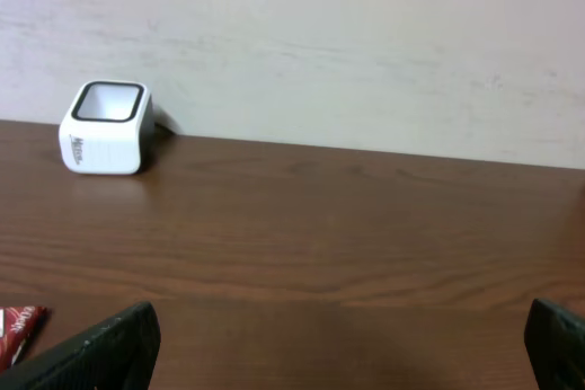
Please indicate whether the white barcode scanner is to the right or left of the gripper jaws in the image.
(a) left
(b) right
(a) left
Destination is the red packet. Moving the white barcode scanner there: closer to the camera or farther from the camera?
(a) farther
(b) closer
(b) closer
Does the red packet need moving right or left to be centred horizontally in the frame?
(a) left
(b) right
(b) right
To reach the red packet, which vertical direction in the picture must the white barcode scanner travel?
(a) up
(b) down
(b) down
